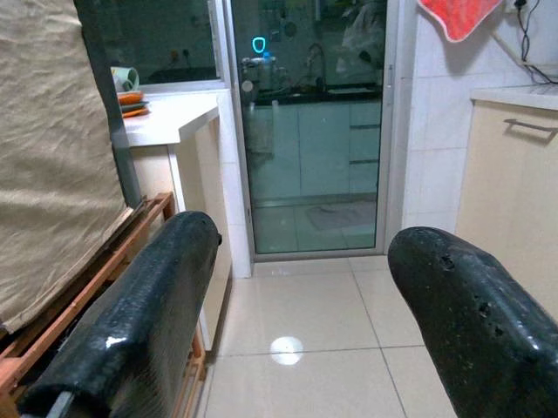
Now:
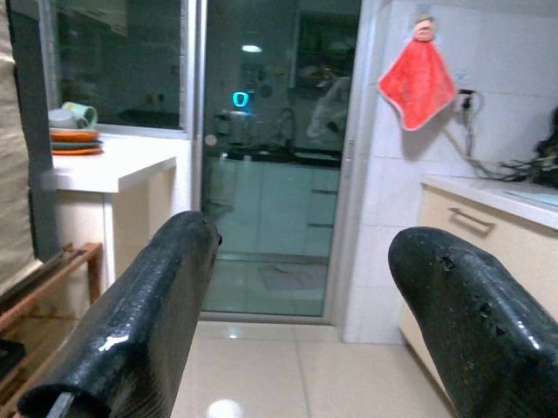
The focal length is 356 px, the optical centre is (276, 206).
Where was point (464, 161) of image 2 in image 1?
[519, 67]
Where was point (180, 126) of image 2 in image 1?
[217, 75]
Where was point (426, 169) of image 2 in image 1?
[476, 82]
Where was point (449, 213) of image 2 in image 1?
[504, 126]
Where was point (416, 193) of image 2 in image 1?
[466, 110]
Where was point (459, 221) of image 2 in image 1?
[515, 132]
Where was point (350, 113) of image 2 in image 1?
[388, 36]
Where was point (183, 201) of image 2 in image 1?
[230, 151]
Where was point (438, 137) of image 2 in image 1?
[488, 44]
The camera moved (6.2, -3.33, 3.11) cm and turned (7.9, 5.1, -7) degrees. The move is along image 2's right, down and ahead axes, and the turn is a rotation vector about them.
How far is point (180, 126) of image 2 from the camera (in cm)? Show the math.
Match in image 1: (217, 75)
Lens distortion: small
With the camera's turn undone = (217, 75) rotated by (-7.9, -5.1, 7) degrees = (200, 119)
Disparity in x = 200 - 180 = 20 px
Pixels from centre = 200 - 276 = -76 px
Depth = (focal length * move right - pixels from centre * move ahead) / disparity = (356 * 6.2 - (-76) * 3.11) / 20 = (2207.2 - (-236.36)) / 20 = 2443.56 / 20 = 122.2 cm
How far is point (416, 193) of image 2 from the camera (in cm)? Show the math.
Match in image 1: (466, 110)
Lens distortion: small
With the camera's turn undone = (466, 110) rotated by (-7.9, -5.1, 7) degrees = (430, 184)
Disparity in x = 430 - 416 = 14 px
Pixels from centre = 430 - 276 = 154 px
Depth = (focal length * move right - pixels from centre * move ahead) / disparity = (356 * 6.2 - 154 * 3.11) / 14 = (2207.2 - 478.94) / 14 = 1728.26 / 14 = 123.4 cm
